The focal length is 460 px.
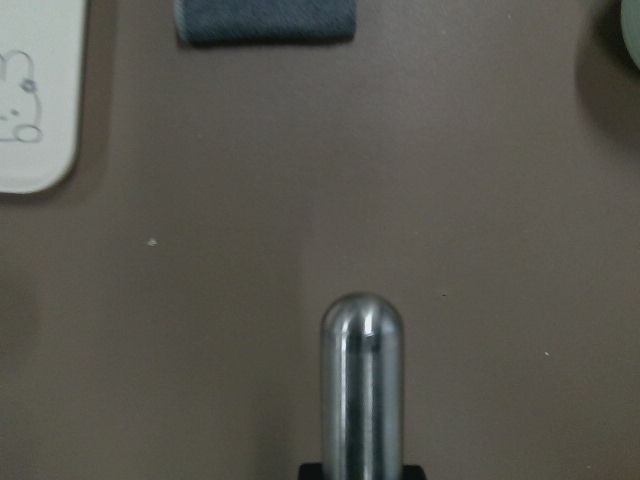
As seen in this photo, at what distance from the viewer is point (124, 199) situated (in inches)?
12.57

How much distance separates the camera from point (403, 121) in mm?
318

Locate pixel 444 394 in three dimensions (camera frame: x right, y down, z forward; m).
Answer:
(0.084, 0.107, 0.316)

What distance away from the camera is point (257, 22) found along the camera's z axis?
307 mm

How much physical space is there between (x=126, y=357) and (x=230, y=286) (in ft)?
0.286

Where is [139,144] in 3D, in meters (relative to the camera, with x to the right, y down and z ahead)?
(-0.125, -0.065, 0.319)

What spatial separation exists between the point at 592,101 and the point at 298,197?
21.3cm

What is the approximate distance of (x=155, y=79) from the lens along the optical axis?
31.9cm

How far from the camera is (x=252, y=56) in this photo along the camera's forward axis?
0.319 meters

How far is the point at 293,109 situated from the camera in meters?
0.319

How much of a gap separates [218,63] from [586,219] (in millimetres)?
275

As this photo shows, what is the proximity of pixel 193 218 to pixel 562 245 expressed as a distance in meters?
0.255

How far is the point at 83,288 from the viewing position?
0.320 meters

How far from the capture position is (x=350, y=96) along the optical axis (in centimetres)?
31.8

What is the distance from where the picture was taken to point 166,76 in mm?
319

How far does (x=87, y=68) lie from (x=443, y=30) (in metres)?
0.247

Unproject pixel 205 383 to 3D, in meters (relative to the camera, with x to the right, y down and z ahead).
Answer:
(-0.080, 0.100, 0.320)

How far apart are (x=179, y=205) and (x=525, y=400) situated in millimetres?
273
